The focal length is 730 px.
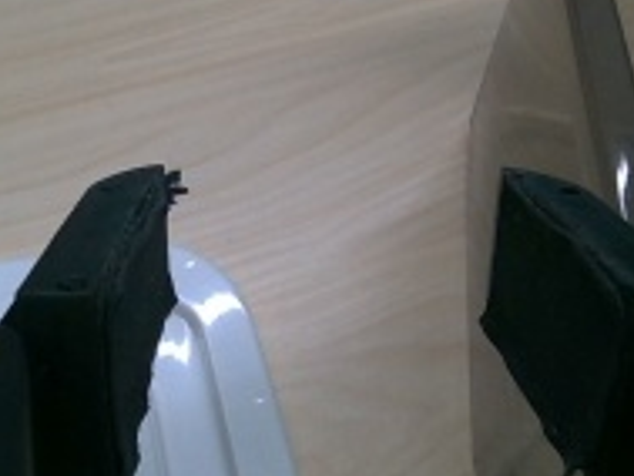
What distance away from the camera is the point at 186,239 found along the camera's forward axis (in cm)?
26.0

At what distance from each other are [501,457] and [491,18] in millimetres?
236

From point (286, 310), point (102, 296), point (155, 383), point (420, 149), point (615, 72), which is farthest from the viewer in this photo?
point (420, 149)

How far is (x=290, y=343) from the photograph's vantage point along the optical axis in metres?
0.243

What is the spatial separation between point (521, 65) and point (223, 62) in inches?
5.32

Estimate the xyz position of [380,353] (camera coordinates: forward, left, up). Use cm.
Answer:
(24.6, -2.1, -3.8)

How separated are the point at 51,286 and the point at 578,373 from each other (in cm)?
5.7

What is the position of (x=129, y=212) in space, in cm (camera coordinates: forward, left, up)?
(8.9, 2.3, 0.3)

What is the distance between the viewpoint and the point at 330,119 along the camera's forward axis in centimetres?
30.6

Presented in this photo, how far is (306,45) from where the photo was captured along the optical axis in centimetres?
33.2

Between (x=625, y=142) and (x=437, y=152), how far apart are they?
0.158 metres

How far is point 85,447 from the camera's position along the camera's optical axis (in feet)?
0.251

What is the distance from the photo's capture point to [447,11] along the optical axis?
1.192 ft

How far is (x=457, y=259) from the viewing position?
0.273 meters

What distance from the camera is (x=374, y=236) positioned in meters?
0.274

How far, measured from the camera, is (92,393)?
0.074 metres

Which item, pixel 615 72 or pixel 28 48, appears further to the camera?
pixel 28 48

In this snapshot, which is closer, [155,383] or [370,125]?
[155,383]

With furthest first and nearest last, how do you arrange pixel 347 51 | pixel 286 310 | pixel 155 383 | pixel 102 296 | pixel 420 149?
1. pixel 347 51
2. pixel 420 149
3. pixel 286 310
4. pixel 155 383
5. pixel 102 296

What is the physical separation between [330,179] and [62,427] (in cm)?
21.7

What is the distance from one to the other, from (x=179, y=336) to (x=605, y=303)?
0.567 feet

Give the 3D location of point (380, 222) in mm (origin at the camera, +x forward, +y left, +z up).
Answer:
(278, -24, 6)
